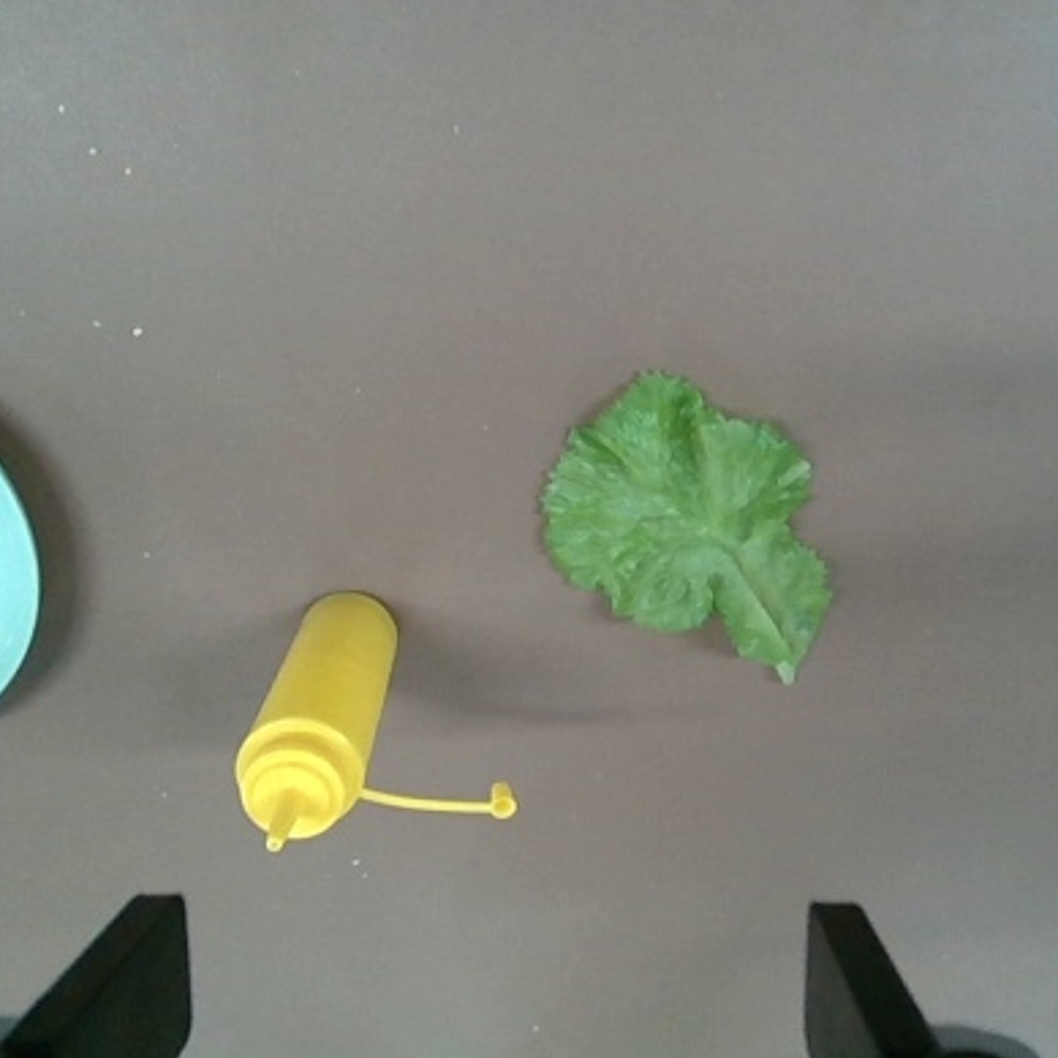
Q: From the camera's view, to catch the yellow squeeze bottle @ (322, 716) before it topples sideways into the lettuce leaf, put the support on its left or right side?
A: Right.
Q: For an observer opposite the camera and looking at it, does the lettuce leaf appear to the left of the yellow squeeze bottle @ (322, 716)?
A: Yes.
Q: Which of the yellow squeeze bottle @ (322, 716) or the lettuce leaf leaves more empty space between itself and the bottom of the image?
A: The lettuce leaf.
